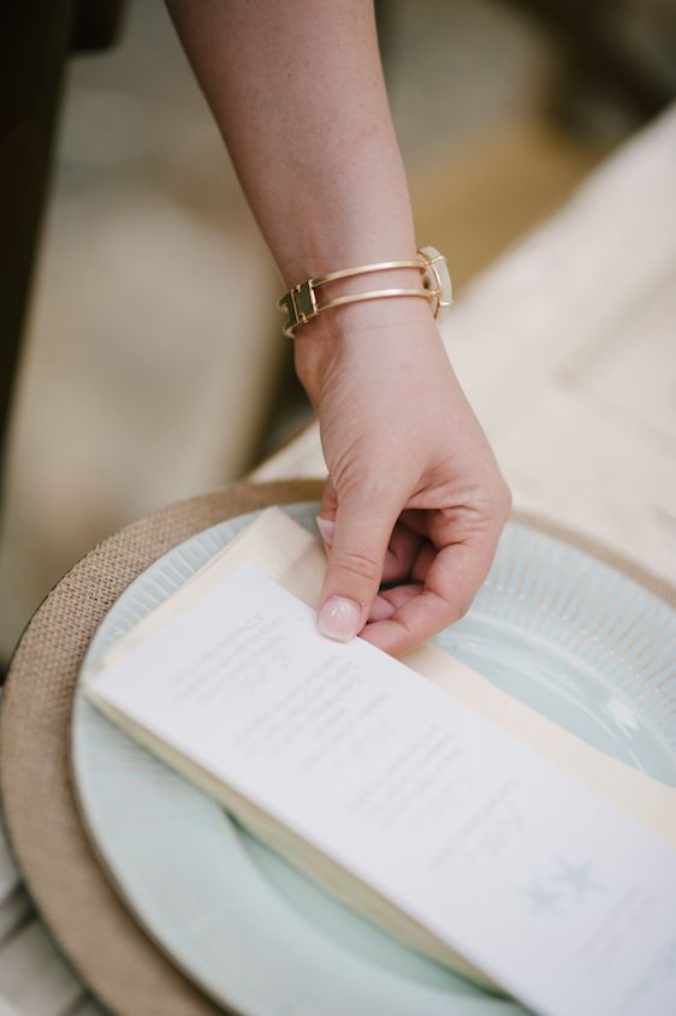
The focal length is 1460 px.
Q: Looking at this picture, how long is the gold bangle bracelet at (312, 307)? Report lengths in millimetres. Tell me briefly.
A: It's 66 millimeters long.
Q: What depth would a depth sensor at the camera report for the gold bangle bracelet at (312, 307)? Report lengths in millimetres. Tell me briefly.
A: I'd estimate 553 millimeters.
